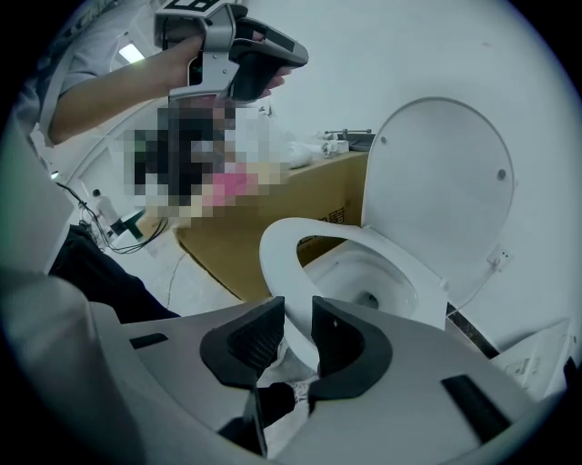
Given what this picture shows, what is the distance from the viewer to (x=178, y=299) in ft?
2.758

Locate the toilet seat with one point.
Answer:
(272, 258)

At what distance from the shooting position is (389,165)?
0.290 meters

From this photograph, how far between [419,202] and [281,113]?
4.327 feet

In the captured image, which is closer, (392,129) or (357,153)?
(392,129)

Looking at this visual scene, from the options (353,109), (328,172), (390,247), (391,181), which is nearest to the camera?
(391,181)

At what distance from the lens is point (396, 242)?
35.2 cm

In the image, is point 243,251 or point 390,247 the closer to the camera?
point 390,247

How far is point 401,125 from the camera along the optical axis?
21.5cm

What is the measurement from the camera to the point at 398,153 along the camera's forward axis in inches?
10.03

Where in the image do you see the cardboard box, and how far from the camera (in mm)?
(309, 196), 438 mm

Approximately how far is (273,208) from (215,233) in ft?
0.609

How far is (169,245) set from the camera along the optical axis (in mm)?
1455

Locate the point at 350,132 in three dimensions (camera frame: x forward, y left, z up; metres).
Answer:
(0.561, -0.270, 0.485)

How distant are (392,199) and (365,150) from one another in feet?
0.920

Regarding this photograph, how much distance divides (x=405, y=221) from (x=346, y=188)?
241 millimetres

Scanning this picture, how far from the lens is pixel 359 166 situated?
17.97 inches

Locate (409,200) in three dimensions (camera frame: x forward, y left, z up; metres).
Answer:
(0.277, -0.281, 0.076)

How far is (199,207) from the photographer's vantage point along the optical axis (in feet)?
1.082
